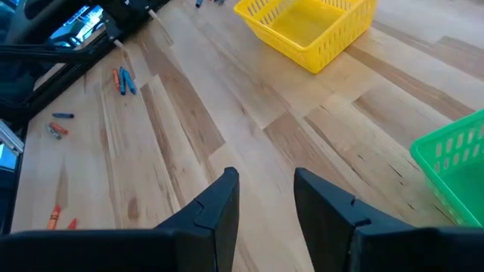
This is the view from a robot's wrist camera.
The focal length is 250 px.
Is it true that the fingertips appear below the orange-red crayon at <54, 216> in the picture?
nope
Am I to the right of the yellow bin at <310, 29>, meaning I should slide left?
nope
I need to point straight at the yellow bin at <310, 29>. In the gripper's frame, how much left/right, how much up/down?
right 7.4 cm / up 7.5 cm
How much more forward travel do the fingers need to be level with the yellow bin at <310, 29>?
about 26.1 cm
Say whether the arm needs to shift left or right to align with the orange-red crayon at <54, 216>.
left
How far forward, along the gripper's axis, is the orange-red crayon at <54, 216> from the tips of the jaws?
about 21.6 cm
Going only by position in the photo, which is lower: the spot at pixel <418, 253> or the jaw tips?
the spot at pixel <418, 253>
